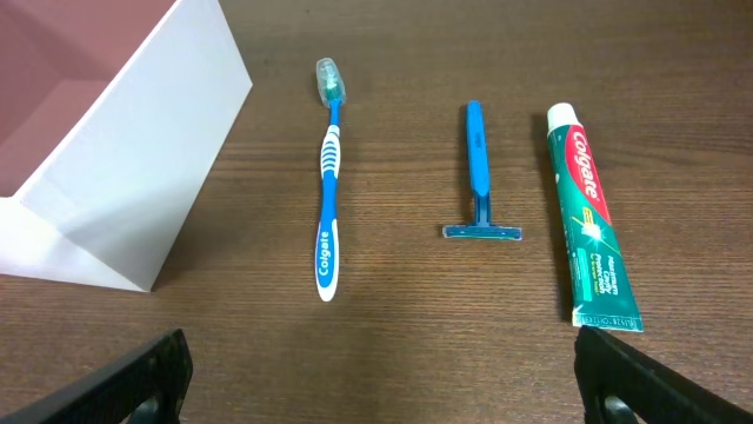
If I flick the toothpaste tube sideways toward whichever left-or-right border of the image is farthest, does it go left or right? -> Left
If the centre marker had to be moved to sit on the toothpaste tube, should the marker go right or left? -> Right
